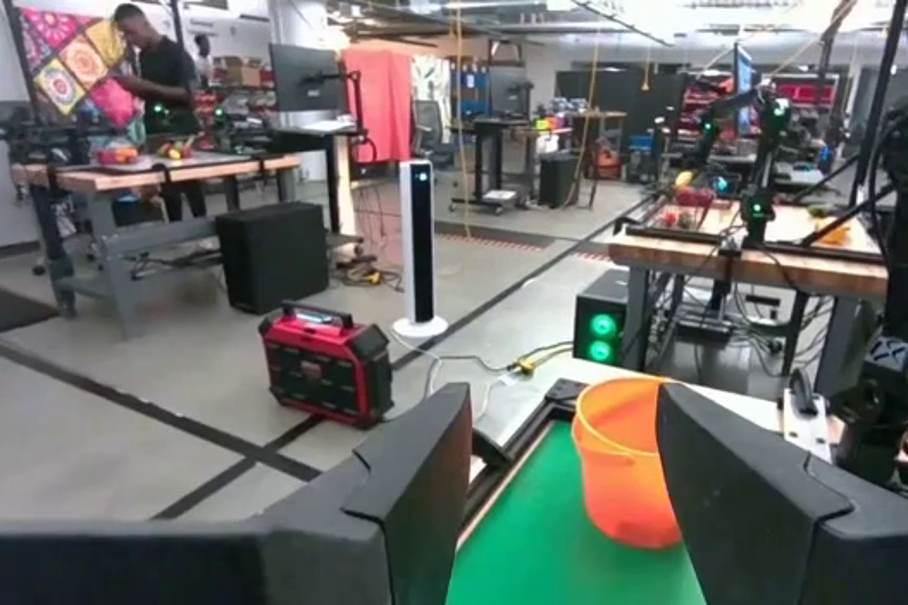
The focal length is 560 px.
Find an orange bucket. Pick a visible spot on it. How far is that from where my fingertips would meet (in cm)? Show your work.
Where the fingertips would meet: at (572, 412), depth ≈ 11.0 cm
Orange bucket: at (629, 457), depth ≈ 47.6 cm
Ahead = object depth - fingertip depth = 47.6 - 11.0 = 36.6 cm
Right of the fingertips ≈ 8.3 cm
Down from the fingertips ≈ 10.3 cm
Straight-line distance = √(ahead² + right² + down²) = √(36.6² + 8.3² + 10.3²) = 38.9 cm
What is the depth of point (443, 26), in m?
5.54
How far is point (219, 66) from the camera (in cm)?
468.0
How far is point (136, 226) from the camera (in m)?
3.13
